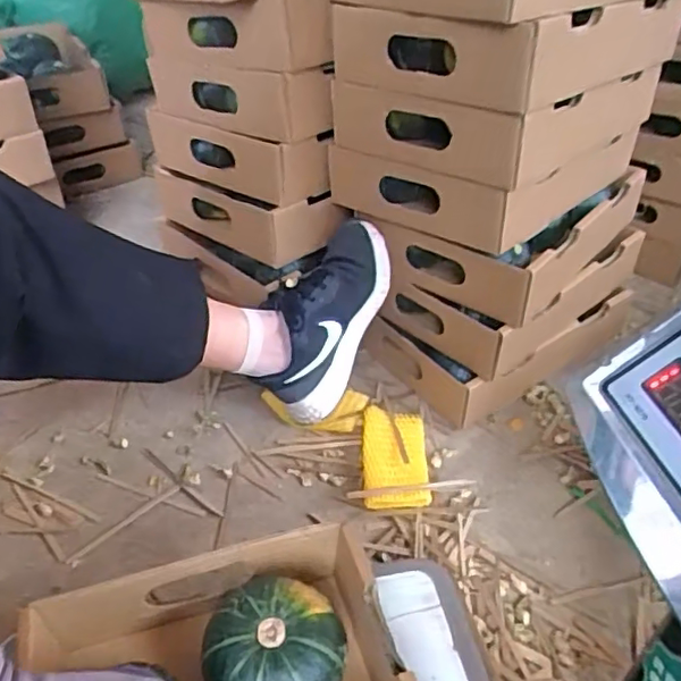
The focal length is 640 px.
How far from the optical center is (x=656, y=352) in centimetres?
33.4

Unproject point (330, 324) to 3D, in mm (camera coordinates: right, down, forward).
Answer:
(-11, -18, 702)

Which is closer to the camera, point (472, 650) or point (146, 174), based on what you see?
point (472, 650)

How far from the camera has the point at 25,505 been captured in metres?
0.644

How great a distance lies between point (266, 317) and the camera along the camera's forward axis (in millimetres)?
679

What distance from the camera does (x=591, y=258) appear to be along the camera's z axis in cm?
73.9

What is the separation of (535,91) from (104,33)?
3.516 ft

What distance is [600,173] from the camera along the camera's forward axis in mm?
713

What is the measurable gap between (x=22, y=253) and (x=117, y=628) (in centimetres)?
26.7

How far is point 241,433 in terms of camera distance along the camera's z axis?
0.729 meters

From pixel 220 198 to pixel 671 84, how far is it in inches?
23.01

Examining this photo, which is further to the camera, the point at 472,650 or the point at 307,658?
the point at 472,650

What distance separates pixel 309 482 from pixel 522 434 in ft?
0.828

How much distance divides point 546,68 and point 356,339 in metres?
0.333

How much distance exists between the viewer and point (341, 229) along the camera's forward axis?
28.47 inches

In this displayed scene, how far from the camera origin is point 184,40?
0.692 metres

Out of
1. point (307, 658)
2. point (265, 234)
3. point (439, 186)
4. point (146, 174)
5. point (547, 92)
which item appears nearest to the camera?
point (307, 658)

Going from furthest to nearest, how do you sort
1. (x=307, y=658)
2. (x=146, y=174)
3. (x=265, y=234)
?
(x=146, y=174) → (x=265, y=234) → (x=307, y=658)

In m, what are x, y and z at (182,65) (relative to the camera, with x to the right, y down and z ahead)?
(-0.175, -0.303, 0.708)

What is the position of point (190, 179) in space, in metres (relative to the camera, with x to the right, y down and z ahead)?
(-0.179, -0.192, 0.766)

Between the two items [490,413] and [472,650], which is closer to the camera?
[472,650]

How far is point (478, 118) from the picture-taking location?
55.6 cm

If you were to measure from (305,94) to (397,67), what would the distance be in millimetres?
98
